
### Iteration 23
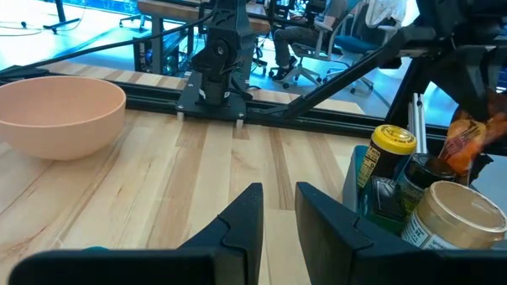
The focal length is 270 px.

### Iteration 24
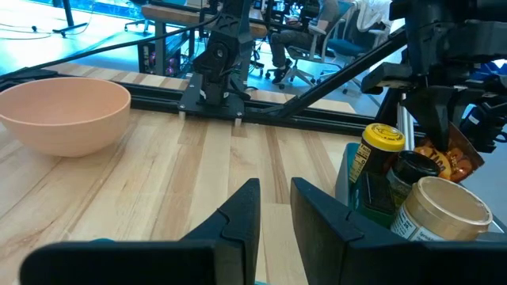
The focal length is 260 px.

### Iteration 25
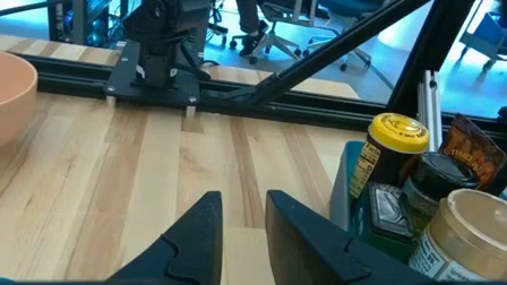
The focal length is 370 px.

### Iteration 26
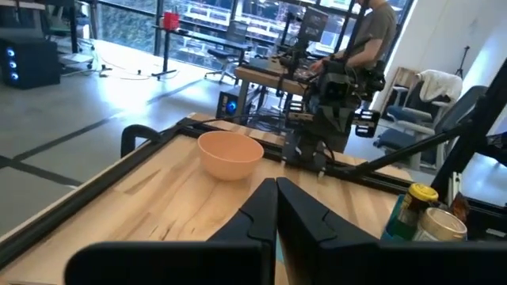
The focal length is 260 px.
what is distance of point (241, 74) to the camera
200.8 cm.
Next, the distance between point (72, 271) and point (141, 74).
482.6 cm.
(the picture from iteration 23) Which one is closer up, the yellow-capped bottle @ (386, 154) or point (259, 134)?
The yellow-capped bottle @ (386, 154).
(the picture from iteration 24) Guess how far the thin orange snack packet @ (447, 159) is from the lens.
30.3 cm.
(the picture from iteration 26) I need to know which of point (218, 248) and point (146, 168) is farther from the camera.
Point (146, 168).
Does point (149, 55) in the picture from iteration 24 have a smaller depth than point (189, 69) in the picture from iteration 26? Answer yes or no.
Yes.
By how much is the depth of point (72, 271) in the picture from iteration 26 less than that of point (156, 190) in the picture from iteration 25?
32.2 cm.
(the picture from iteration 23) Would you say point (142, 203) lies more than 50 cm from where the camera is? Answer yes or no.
No.
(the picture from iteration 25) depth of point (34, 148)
36.7 cm.
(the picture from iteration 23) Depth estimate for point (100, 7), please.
437.9 cm.
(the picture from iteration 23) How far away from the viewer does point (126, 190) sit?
33.0 cm.
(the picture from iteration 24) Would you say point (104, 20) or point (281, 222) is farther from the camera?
Point (104, 20).
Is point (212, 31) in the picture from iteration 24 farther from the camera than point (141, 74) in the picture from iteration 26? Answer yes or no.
No.
